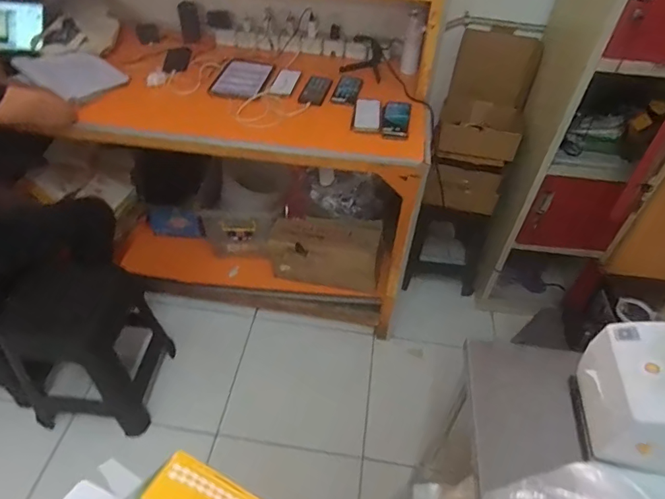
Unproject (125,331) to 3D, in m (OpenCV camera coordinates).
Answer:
(-0.699, 0.278, 1.558)

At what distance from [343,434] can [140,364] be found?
75.8 cm

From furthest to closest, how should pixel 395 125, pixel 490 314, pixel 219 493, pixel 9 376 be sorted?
pixel 490 314, pixel 9 376, pixel 395 125, pixel 219 493

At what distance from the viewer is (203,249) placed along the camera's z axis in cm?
190.9

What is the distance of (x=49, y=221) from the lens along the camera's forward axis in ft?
4.837

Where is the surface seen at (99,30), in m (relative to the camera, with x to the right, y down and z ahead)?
(-0.799, -0.751, 1.578)

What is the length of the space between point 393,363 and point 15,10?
1.814 metres

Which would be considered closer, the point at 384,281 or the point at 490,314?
the point at 384,281

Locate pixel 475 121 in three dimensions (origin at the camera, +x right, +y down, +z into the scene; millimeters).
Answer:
(531, -475, 1706)

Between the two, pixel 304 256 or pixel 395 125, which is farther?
pixel 304 256

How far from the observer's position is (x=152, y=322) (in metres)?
1.642

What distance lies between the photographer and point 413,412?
151.3 cm

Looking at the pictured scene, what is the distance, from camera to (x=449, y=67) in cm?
166.1

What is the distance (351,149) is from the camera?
1315 millimetres

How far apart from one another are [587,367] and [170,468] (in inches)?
27.52

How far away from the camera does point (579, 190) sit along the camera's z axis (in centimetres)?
155.2

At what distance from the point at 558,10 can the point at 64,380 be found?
2.023 m

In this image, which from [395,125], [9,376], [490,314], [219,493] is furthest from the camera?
[490,314]

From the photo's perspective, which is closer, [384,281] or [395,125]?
[395,125]

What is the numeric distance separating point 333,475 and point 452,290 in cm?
95.5

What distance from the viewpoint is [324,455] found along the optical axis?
163.2 centimetres

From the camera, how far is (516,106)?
1669mm

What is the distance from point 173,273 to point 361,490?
110.4cm
